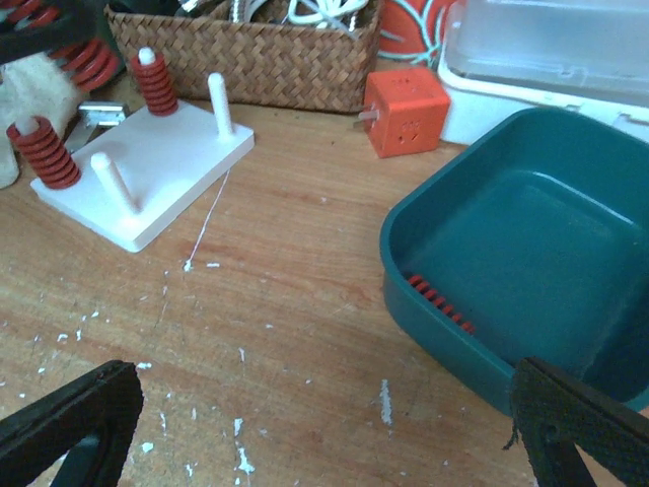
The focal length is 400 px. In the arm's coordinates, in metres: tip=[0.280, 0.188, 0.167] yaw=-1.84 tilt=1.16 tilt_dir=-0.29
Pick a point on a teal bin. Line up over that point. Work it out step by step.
Teal bin: at (426, 341)
Going straight down, the gripper lands at: (315, 480)
Error right in the picture ≈ 0.067 m
Error up in the picture ≈ 0.072 m
Picture right, in the arm's axes = (cos(yaw), sin(yaw)) = (cos(-1.84), sin(-1.84)) = (-0.266, -0.964)
Picture up, in the arm's axes = (-sin(yaw), cos(yaw)) = (0.964, -0.266)
Move = error right * picture right + error up * picture up = 0.067 * (-0.266, -0.964) + 0.072 * (0.964, -0.266) = (0.052, -0.084) m
New position = tip + move = (0.280, 0.188) + (0.052, -0.084) = (0.332, 0.104) m
Length of the move = sqrt(0.052^2 + (-0.084)^2) = 0.099 m
Lined up to begin with (within 0.02 m)? 0.099 >= 0.02, so no
